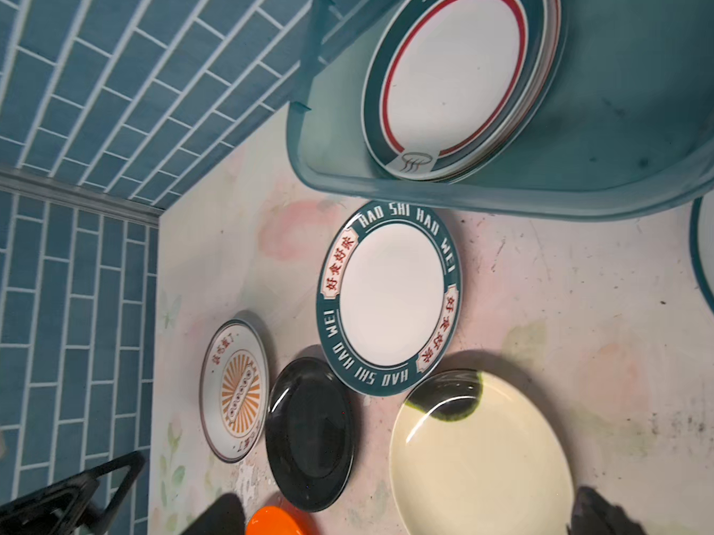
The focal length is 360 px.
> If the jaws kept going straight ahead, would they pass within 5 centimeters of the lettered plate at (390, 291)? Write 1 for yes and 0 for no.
0
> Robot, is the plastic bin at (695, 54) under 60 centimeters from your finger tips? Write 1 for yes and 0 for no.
1
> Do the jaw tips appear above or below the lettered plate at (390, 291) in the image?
The jaw tips appear below the lettered plate at (390, 291) in the image.
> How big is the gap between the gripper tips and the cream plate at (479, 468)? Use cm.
The fingertips are 21.6 centimeters from the cream plate at (479, 468).
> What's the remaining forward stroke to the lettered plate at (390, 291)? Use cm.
Approximately 27.0 centimeters.
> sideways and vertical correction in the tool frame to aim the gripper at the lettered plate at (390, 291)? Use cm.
The alignment correction needed for the lettered plate at (390, 291) in the end effector's frame is 0.5 centimeters left and 6.9 centimeters down.
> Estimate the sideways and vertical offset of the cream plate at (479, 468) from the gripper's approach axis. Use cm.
To line the gripper up with the cream plate at (479, 468) in its own frame, it should move 6.6 centimeters right and 15.3 centimeters down.
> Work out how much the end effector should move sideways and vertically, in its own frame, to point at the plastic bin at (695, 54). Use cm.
Aligning the claw with the plastic bin at (695, 54) in the gripper's own frame takes 19.4 centimeters right and 11.7 centimeters up.
